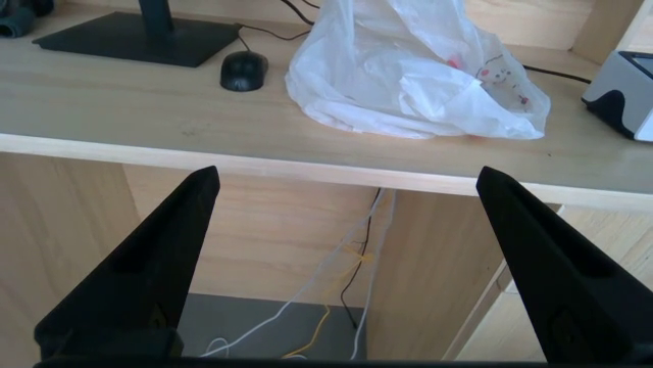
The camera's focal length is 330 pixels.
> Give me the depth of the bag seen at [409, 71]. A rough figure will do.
I'd estimate 24cm.
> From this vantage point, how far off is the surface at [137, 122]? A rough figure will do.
Around 31cm.
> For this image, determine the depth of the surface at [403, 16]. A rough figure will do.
Roughly 44cm from the viewpoint.
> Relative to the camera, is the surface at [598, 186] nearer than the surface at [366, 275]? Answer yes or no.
Yes.
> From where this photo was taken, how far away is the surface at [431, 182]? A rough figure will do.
About 26cm from the camera.
